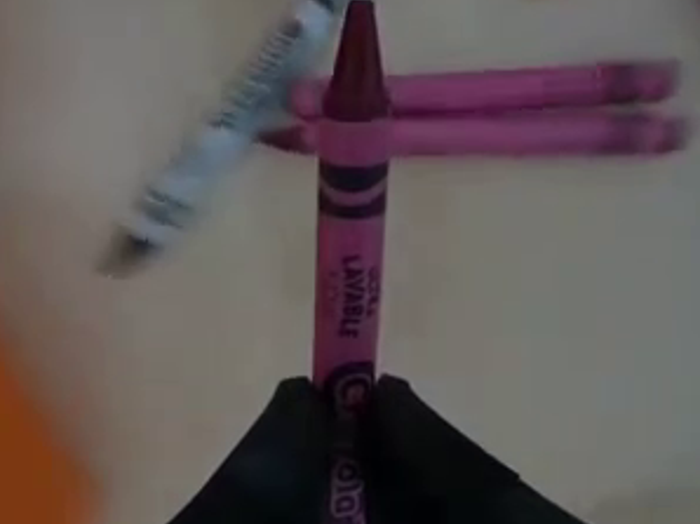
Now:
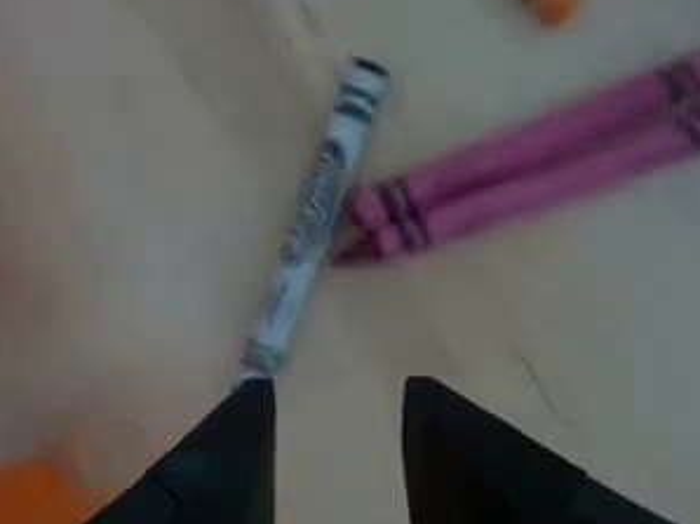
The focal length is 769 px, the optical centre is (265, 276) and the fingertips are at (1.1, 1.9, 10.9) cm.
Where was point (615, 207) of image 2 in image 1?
[527, 179]
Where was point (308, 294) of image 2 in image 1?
[229, 164]
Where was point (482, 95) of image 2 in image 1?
[449, 30]
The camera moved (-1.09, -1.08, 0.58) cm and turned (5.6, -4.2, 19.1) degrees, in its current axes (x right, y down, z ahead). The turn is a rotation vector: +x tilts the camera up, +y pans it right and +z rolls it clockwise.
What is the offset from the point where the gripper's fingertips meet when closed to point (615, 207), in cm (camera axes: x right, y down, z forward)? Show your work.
Match in image 1: (527, 179)
Lens distortion: small
Corrected for the turn = (527, 179) rotated by (-5.6, 4.2, -19.1) degrees = (552, 161)
Shift in x = 552 - 615 = -63 px
Pixels from centre = 552 - 265 = 287 px
Depth = (focal length * move right - pixels from centre * move ahead) / shift = (769 * (-1.09) - 287 * 0.58) / (-63) = (-838.21 - 166.46) / (-63) = -1004.67 / (-63) = 15.9 cm
Right of the camera = (x - centre x) * depth / focal length = (615 - 265) * 15.9 / 769 = 7.2 cm
Down from the camera = (y - centre y) * depth / focal length = (207 - 276) * 15.9 / 769 = -1.4 cm
From the fingertips = (right, down, depth) - fingertips = (7.2, -1.4, 15.9) - (1.1, 1.9, 10.9) = (6.1, -3.3, 5.0) cm
Between the fingers? no
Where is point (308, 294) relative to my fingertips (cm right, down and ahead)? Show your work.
Match in image 1: (229, 164)
Lens distortion: small
Corrected for the turn = (229, 164) rotated by (-5.6, 4.2, -19.1) degrees = (263, 247)
Shift in y = 247 - 294 = -47 px
Pixels from centre = 247 - 276 = -29 px
Depth = (focal length * move down - pixels from centre * move ahead) / shift = (769 * (-1.08) - (-29) * 0.58) / (-47) = (-830.52 - (-16.82)) / (-47) = -813.7 / (-47) = 17.3 cm
Right of the camera = (x - centre x) * depth / focal length = (308 - 265) * 17.3 / 769 = 1.0 cm
Down from the camera = (y - centre y) * depth / focal length = (294 - 276) * 17.3 / 769 = 0.4 cm
From the fingertips = (right, down, depth) - fingertips = (1.0, 0.4, 17.3) - (1.1, 1.9, 10.9) = (-0.1, -1.5, 6.4) cm
Between the fingers? no
